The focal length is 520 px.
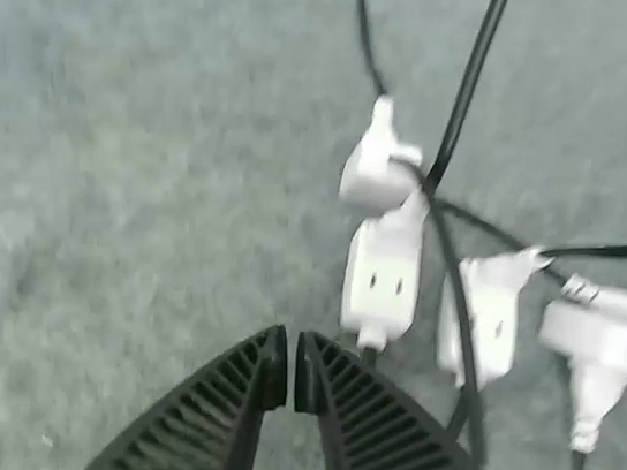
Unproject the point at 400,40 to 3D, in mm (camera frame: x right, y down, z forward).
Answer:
(54, -121, 328)

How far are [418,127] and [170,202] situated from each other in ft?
0.476

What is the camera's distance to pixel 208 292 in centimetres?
22.8

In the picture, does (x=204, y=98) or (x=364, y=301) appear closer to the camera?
(x=364, y=301)

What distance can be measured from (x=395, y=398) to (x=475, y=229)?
0.194m

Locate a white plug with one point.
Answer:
(376, 165)

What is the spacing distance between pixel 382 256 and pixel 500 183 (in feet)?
0.343

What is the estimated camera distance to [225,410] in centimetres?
9.7

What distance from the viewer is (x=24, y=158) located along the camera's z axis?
23.9 centimetres

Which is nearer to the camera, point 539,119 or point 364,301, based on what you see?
point 364,301

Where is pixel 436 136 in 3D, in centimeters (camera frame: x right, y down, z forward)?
(7.0, -5.6, 29.8)

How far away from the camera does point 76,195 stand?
236 millimetres

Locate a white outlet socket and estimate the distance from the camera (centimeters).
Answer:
(380, 275), 22.8 centimeters

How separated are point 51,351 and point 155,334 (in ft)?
0.127

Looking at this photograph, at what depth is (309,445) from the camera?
0.684 ft

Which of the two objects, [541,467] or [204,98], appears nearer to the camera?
[541,467]

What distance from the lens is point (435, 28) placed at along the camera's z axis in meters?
0.340

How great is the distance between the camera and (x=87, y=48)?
275 millimetres

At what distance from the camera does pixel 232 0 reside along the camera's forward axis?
313mm
